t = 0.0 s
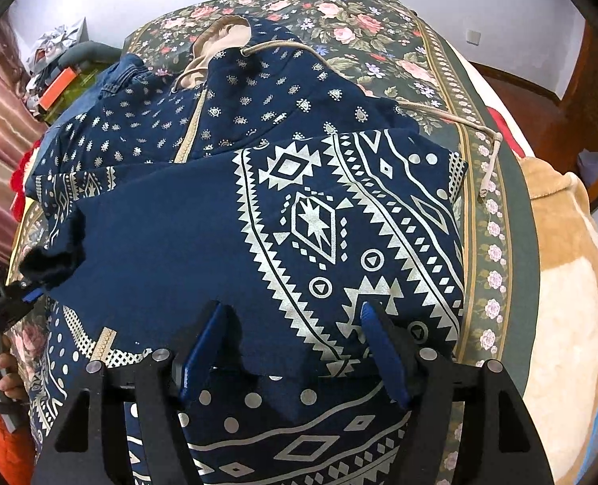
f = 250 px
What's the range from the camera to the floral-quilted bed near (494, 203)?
around 134 millimetres
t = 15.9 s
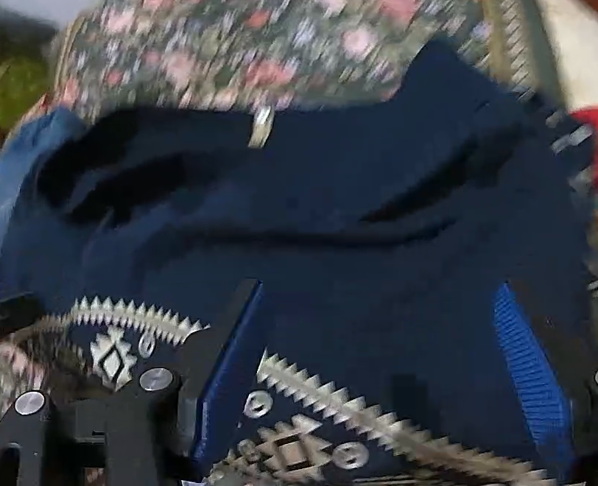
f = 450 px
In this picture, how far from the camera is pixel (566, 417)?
around 66 millimetres
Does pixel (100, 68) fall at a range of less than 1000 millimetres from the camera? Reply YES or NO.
YES
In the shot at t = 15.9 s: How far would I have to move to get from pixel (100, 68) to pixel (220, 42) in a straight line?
around 199 millimetres
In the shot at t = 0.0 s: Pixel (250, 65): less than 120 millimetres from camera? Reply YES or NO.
NO
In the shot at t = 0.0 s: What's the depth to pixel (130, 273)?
around 134 millimetres
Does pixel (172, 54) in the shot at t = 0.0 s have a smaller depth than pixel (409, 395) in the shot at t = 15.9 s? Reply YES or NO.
NO
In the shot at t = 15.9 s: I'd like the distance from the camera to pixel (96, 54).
around 602 millimetres
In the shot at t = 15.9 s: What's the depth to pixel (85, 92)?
around 586 millimetres
